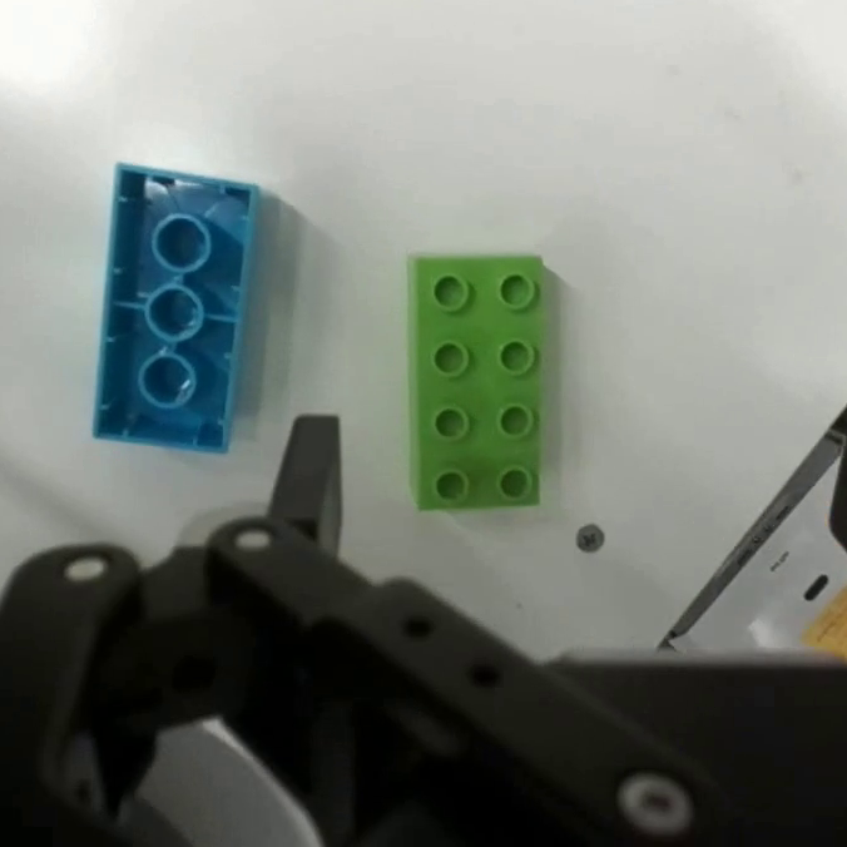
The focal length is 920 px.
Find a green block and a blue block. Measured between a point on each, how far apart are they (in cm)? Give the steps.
Green block: pixel (478, 316), depth ≈ 22.9 cm
Blue block: pixel (182, 216), depth ≈ 21.0 cm
Difference across the image ≈ 7.2 cm
Depth difference = 22.9 − 21.0 = 1.9 cm
Distance = √(difference across the image² + depth difference²) = √(7.2² + 1.9²) = 7.4 cm
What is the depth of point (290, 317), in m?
0.24
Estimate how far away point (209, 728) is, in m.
0.26
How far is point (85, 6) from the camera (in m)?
0.22
